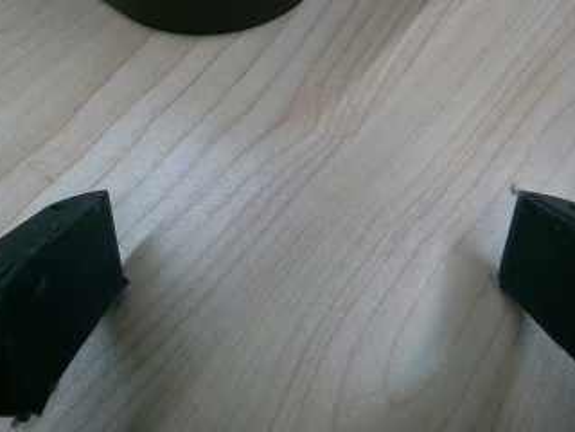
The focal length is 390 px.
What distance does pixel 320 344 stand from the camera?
0.090 meters

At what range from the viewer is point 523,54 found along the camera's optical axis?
0.409 ft

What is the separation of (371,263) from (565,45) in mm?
100

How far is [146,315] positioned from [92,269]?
0.076 ft

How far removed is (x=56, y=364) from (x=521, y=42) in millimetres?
153

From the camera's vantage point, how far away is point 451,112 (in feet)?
0.379

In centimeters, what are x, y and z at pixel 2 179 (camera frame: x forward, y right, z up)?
(10.4, -7.7, 1.0)

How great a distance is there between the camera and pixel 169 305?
0.093 m

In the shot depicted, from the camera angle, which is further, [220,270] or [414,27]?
[414,27]

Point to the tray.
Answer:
(202, 13)

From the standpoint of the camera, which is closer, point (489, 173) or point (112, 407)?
point (112, 407)

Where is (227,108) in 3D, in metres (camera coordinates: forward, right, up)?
(0.114, -0.018, 0.031)

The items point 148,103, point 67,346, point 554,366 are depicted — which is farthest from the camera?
point 148,103

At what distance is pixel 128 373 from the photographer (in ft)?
0.284

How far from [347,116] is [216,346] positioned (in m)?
0.072

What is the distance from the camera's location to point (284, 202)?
0.103m

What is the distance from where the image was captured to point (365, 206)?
103 mm

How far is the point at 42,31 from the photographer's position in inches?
4.88
